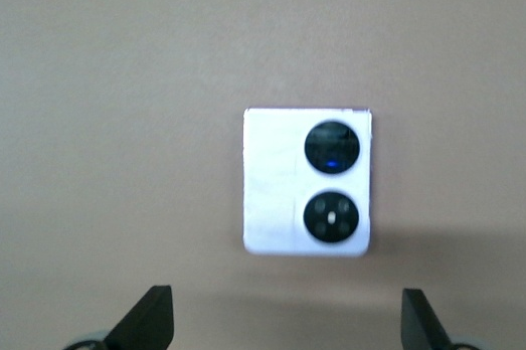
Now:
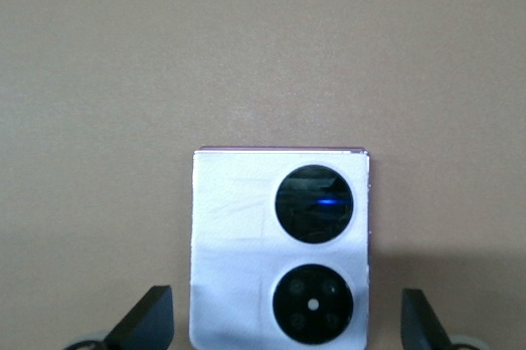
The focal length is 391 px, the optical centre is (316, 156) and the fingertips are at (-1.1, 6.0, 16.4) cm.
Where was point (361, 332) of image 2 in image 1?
[365, 234]
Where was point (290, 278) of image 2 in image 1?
[315, 199]
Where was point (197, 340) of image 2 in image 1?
[250, 242]
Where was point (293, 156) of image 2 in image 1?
[316, 113]
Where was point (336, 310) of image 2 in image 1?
[347, 220]
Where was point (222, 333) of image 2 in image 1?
[267, 237]
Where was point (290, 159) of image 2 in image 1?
[314, 115]
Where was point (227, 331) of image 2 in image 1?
[271, 235]
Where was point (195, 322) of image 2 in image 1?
[248, 230]
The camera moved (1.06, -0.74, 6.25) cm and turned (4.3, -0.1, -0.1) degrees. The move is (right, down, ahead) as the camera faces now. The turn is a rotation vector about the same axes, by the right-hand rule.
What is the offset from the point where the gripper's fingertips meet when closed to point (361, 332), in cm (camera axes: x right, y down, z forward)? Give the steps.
Match in image 1: (365, 234)
Lens distortion: small
Corrected for the turn = (365, 234) rotated by (-4.3, 0.1, 0.1) degrees = (366, 265)
Disparity in y = 265 - 332 = -67 px
Pixels from centre = 265 - 156 = 109 px
Depth = (focal length × move down - pixels from centre × move ahead) / disparity = (391 × (-0.74) - 109 × 6.25) / (-67) = (-289.34 - 681.25) / (-67) = -970.59 / (-67) = 14.5 cm
Right of the camera = (x - centre x) × depth / focal length = (361 - 316) × 14.5 / 391 = 1.7 cm
Down from the camera = (y - centre y) × depth / focal length = (332 - 156) × 14.5 / 391 = 6.5 cm
From the fingertips = (right, down, depth) - fingertips = (1.7, 6.5, 14.5) - (-1.1, 6.0, 16.4) = (2.8, 0.5, -1.9) cm
Between the fingers? maybe
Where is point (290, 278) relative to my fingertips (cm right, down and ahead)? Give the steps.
Match in image 1: (315, 199)
Lens distortion: small
Corrected for the turn = (315, 199) rotated by (-4.3, 0.1, 0.1) degrees = (316, 229)
Disparity in y = 229 - 278 = -49 px
Pixels from centre = 229 - 156 = 73 px
Depth = (focal length × move down - pixels from centre × move ahead) / disparity = (391 × (-0.74) - 73 × 6.25) / (-49) = (-289.34 - 456.25) / (-49) = -745.59 / (-49) = 15.2 cm
Right of the camera = (x - centre x) × depth / focal length = (290 - 316) × 15.2 / 391 = -1.0 cm
Down from the camera = (y - centre y) × depth / focal length = (278 - 156) × 15.2 / 391 = 4.7 cm
From the fingertips = (right, down, depth) - fingertips = (-1.0, 4.7, 15.2) - (-1.1, 6.0, 16.4) = (0.1, -1.3, -1.2) cm
Between the fingers? maybe
